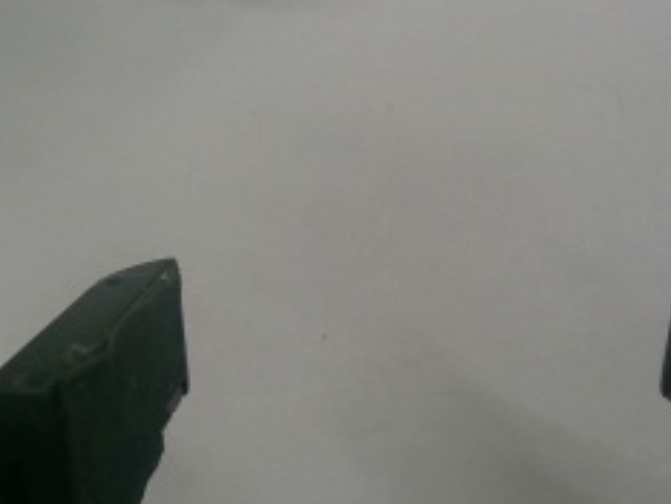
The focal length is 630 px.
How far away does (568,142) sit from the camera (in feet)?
0.569

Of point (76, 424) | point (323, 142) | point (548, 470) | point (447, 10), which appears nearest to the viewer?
point (76, 424)

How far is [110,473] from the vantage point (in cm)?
7.3

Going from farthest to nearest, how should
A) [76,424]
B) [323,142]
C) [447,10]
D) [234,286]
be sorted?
1. [447,10]
2. [323,142]
3. [234,286]
4. [76,424]

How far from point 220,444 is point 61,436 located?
7.2 cm

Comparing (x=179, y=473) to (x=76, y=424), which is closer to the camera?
(x=76, y=424)

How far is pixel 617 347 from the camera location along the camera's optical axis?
0.453 feet

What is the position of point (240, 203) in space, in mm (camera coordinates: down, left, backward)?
(-13, 25, -171)

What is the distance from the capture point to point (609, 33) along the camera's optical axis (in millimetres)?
200

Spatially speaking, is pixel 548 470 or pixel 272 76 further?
pixel 272 76

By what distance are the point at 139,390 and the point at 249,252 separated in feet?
0.271

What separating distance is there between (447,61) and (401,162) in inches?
1.77

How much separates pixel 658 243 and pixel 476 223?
45 mm

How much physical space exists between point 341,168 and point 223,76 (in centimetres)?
5.6

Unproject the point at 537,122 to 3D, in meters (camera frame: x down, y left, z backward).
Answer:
(-0.038, -0.059, -0.179)

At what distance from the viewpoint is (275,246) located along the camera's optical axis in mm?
162

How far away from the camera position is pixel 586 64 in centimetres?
19.1

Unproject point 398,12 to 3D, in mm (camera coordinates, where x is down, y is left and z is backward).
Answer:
(-81, -22, -213)

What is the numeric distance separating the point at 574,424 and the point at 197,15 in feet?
0.586

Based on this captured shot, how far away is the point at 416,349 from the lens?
5.60 inches

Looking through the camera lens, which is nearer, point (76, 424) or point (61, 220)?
point (76, 424)

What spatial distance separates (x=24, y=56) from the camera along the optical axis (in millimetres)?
214

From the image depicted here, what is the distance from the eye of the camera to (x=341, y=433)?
0.133 metres
